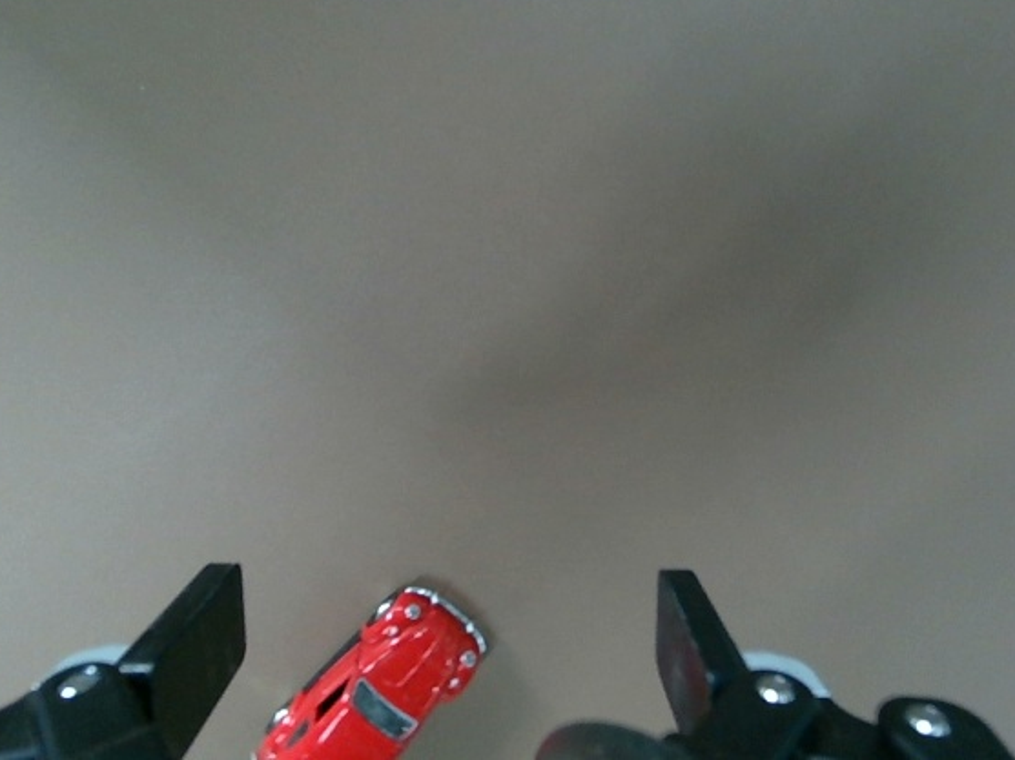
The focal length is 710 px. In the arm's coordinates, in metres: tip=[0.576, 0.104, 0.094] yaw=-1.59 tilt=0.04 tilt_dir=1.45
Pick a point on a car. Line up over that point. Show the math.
Car: pixel (378, 713)
Going straight down, the gripper lands at: (480, 458)
Error right in the picture ≈ -0.035 m
Error up in the picture ≈ -0.082 m
Picture right, in the arm's axes = (cos(yaw), sin(yaw)) = (cos(-1.59), sin(-1.59)) = (-0.019, -1.000)
Picture up, in the arm's axes = (-sin(yaw), cos(yaw)) = (1.000, -0.019)
Move = error right · picture right + error up · picture up = -0.035 · (-0.019, -1.000) + (-0.082) · (1.000, -0.019) = (-0.081, 0.037) m
Goal = tip + move = (0.576, 0.104) + (-0.081, 0.037) = (0.495, 0.141) m
Length of the move = √((-0.081)² + 0.037²) = 0.089 m
Already lined up (within 0.02 m)? 0.089 ≥ 0.02, so no
